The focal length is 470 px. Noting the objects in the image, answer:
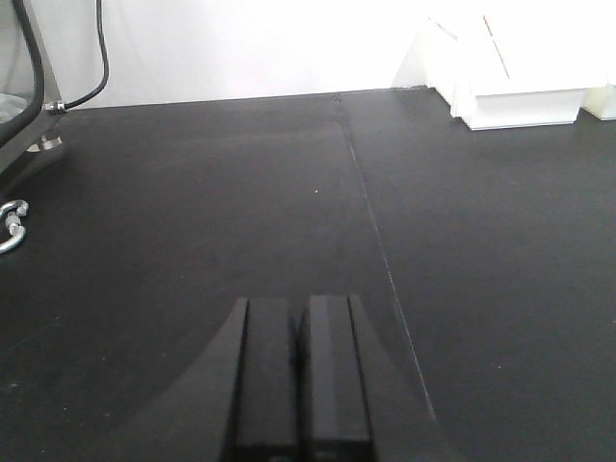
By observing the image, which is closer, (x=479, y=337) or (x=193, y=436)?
(x=193, y=436)

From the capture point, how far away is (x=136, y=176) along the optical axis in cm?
55.8

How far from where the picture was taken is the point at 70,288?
0.385 m

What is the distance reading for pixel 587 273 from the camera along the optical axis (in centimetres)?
36.1

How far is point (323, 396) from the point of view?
8.0cm

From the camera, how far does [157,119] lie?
0.716 meters

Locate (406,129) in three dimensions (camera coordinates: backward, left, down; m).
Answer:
(-0.625, -0.144, -0.105)

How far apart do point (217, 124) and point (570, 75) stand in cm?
45.1

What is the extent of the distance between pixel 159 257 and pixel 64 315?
0.287 feet

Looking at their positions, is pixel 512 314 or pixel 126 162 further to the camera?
pixel 126 162

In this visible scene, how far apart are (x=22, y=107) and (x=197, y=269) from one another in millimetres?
378

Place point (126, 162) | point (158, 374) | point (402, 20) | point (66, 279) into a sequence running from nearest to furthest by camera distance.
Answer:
point (158, 374) < point (66, 279) < point (126, 162) < point (402, 20)

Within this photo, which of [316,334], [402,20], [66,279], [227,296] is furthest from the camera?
[402,20]

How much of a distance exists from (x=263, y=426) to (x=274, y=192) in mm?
431

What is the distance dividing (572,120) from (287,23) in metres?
0.421

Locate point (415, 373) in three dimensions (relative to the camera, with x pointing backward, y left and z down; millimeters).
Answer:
(-293, -72, 102)

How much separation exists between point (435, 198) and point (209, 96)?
0.459 m

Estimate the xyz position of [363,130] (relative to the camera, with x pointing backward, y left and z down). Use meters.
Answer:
(-0.632, -0.088, -0.105)

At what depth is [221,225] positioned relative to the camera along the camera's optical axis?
0.453 meters

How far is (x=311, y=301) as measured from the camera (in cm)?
10.6

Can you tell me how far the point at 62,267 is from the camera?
1.348 feet

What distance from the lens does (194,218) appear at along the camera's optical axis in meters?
0.469
